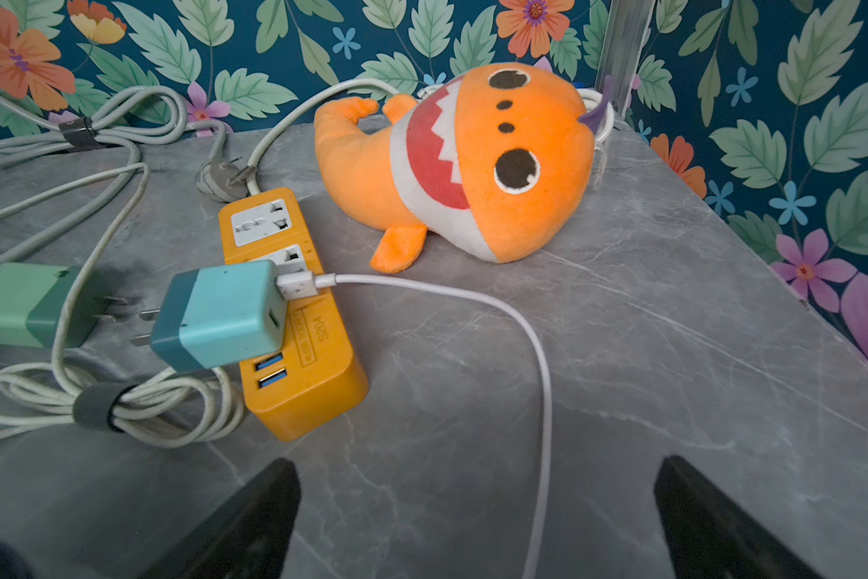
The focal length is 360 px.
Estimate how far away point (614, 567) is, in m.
0.14
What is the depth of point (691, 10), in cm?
34.0
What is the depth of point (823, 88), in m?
0.26
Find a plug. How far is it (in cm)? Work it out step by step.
Position in the image: (221, 313)
Opposite edges: (199, 269), (217, 366)
Size in the image = √((217 - 199)² + (366 - 269)²) = 99 px
True size ≈ 4.4 cm
Depth = focal length · true size / size in the image = 360 · 4.4 / 99 = 16.0 cm
